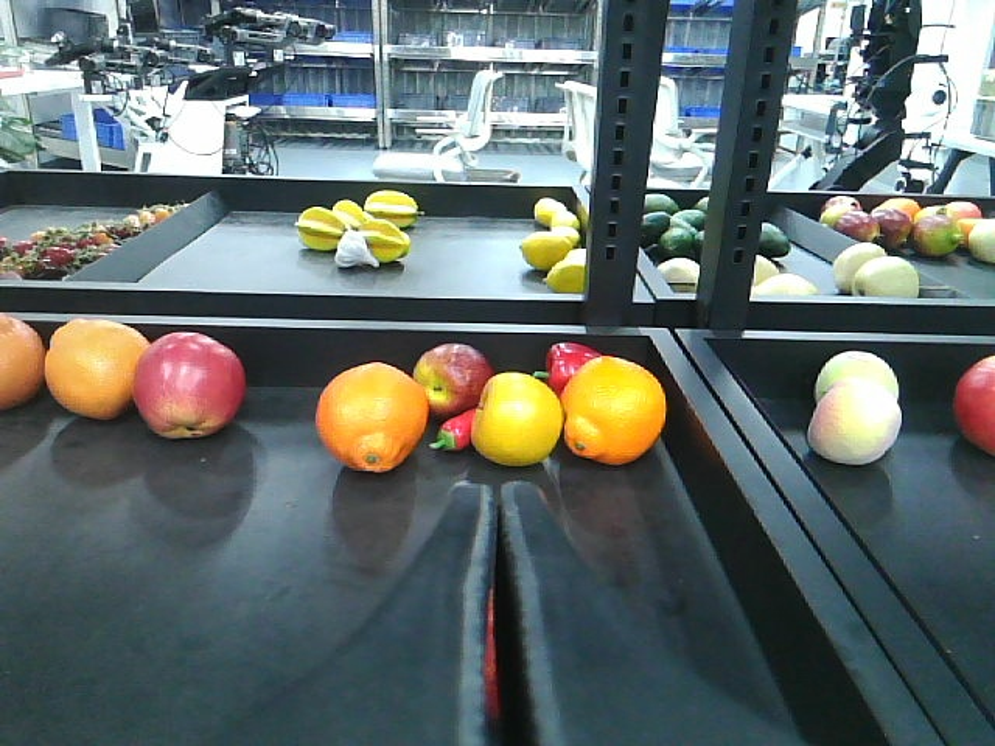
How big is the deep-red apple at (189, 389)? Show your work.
Physical span ≈ 9.4 cm
Opposite edges: (189, 333), (189, 437)
Span in the image = 437 - 333 = 104 px
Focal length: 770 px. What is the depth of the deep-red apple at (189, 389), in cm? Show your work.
Distance = focal length · physical span / span in the image = 770 · 9.4 / 104 = 69.6 cm
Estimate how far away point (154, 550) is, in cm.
56.3
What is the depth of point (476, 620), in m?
0.080
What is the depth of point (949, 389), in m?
0.831
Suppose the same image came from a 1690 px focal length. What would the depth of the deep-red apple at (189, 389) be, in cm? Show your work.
Distance = focal length · physical span / span in the image = 1690 · 9.4 / 104 = 152.8 cm
